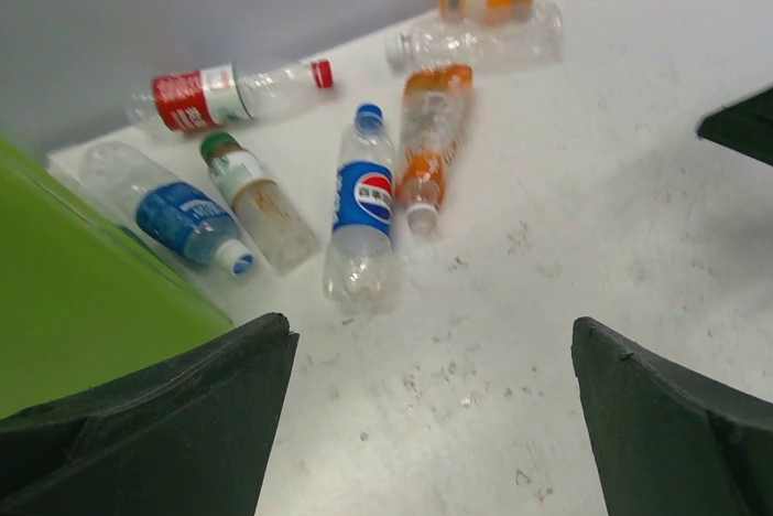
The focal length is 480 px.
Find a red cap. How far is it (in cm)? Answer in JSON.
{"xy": [319, 66], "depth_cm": 54.1}
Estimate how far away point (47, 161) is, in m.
0.559
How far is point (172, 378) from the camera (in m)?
0.091
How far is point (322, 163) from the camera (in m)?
0.543
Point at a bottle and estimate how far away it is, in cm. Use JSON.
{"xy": [284, 237], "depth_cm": 45.6}
